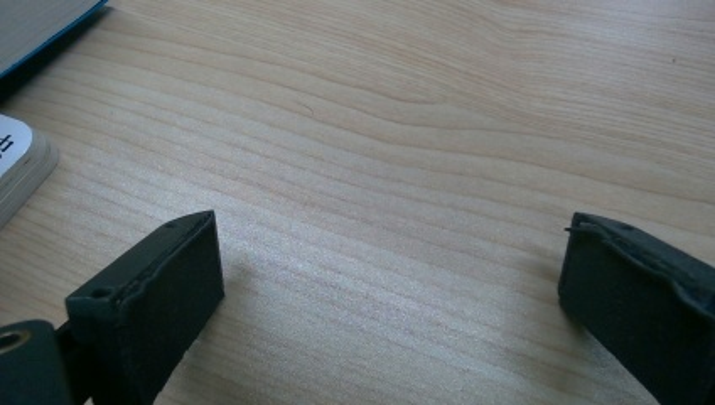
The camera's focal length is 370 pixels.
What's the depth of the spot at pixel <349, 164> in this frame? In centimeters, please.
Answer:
11.5 centimeters
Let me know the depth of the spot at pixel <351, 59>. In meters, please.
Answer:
0.135 meters
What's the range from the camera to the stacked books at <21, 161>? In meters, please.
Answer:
0.105 meters
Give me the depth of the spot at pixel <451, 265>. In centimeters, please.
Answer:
10.0 centimeters
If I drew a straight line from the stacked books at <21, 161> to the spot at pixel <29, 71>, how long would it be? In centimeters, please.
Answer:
5.3 centimeters
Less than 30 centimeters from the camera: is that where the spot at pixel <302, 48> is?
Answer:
yes
